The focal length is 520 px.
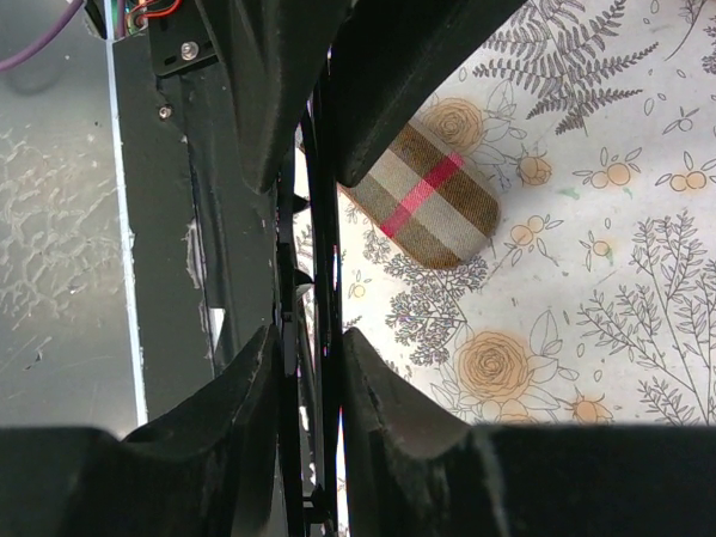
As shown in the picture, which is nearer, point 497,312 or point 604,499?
point 604,499

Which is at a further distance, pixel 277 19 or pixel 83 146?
pixel 83 146

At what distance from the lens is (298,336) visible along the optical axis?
121 mm

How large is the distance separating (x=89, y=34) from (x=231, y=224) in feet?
0.753

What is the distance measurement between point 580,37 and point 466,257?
0.151 m

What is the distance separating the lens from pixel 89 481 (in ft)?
0.098

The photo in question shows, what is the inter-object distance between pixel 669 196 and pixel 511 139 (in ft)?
0.294

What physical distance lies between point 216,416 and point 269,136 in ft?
0.192

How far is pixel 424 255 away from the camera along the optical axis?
0.964 feet

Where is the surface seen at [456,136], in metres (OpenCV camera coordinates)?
(0.060, -0.082, 0.328)

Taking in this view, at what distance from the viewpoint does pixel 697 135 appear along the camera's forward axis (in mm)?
293

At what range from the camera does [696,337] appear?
0.280 meters

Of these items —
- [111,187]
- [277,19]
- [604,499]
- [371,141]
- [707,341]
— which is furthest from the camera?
[111,187]

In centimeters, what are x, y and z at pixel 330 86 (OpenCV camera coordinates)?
(-0.7, -4.4, 12.6)

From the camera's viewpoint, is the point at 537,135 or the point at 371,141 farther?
the point at 537,135

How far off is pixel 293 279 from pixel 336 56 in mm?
53

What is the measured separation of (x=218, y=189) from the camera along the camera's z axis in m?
0.366

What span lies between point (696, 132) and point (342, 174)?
0.829 feet

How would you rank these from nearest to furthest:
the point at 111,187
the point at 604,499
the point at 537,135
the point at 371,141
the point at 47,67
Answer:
the point at 604,499 < the point at 371,141 < the point at 537,135 < the point at 111,187 < the point at 47,67

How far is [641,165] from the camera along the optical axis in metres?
0.298

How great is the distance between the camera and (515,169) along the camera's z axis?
316 millimetres

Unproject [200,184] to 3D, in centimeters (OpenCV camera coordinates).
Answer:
(-11.6, -6.1, 37.1)

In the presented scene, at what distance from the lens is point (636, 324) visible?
28.8cm
